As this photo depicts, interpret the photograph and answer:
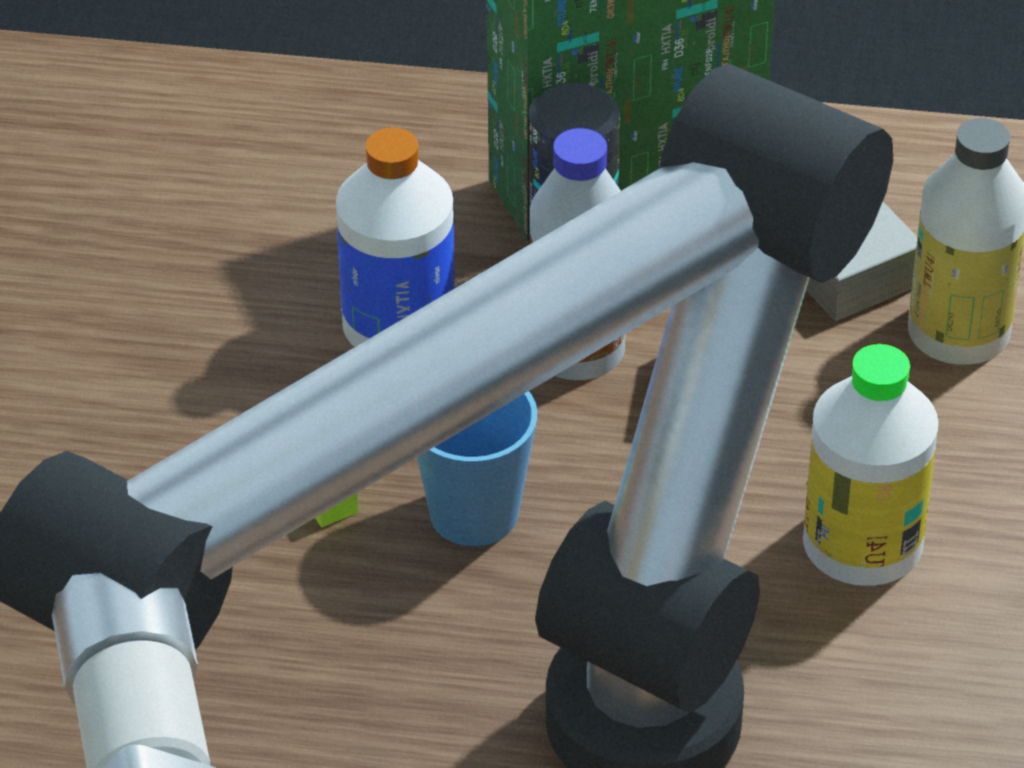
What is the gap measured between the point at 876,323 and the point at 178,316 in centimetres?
42.0

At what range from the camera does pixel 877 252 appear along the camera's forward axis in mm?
2034

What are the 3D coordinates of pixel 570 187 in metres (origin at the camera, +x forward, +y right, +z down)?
(1.921, 0.033, -0.111)

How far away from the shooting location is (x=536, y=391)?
200.3 cm

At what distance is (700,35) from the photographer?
2035 mm

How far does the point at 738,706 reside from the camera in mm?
1793

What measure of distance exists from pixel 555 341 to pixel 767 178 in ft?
0.419

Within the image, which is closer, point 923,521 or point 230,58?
point 923,521

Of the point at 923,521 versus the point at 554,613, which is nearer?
the point at 554,613

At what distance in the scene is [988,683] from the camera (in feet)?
6.054

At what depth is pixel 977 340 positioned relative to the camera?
2.004m

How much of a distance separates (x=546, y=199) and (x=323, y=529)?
226mm

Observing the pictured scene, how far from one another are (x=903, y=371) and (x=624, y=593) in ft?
0.693

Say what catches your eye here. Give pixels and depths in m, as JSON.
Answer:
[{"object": "bottle", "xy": [968, 249], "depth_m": 1.952}]

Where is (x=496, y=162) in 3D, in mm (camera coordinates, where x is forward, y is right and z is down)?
(2107, -10, -137)

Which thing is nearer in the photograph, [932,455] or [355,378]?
[355,378]

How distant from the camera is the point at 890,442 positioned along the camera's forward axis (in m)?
1.824

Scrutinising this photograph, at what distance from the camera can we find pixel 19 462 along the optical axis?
77.33 inches
